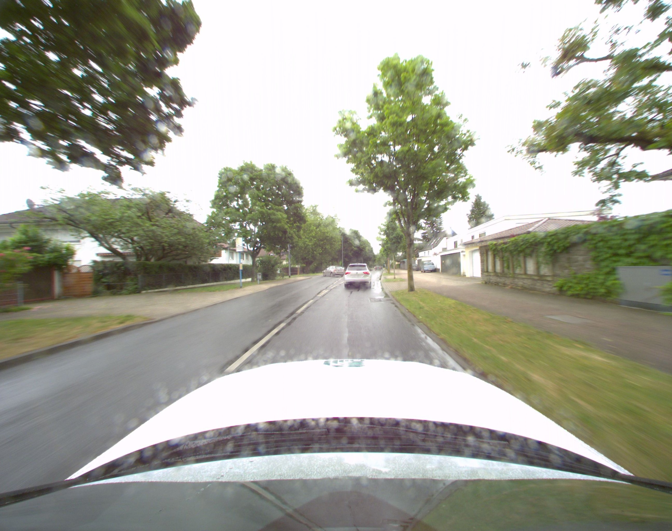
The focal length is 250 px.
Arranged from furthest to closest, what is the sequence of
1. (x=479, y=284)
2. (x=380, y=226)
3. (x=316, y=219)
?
(x=316, y=219)
(x=380, y=226)
(x=479, y=284)

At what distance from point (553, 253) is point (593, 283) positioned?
1.76m

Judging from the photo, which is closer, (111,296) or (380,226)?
(111,296)

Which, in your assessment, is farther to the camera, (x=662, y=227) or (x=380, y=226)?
(x=380, y=226)

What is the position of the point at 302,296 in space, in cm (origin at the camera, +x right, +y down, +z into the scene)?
(-183, 153, 1206)

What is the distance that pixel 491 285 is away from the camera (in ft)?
40.8

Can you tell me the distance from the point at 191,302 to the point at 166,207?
12.1m

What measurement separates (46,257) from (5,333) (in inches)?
508

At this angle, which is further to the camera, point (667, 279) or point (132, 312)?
point (132, 312)

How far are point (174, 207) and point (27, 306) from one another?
9226 millimetres

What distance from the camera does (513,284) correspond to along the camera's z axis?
1129cm

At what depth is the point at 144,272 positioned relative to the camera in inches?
623

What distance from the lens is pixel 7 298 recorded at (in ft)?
30.9

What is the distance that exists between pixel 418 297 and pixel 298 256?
35.1m

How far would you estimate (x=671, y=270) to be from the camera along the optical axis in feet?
17.3

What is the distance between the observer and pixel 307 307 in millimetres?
8889

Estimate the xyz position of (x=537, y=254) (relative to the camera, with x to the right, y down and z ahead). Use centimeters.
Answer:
(743, -36, 947)

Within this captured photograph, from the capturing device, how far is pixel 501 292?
393 inches

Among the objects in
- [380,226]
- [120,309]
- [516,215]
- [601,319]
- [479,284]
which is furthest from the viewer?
[380,226]

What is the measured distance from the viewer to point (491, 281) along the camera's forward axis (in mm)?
13290

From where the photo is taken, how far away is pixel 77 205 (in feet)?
47.9

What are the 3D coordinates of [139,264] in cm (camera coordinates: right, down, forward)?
(-1233, 5, 1537)

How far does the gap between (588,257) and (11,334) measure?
49.0 feet
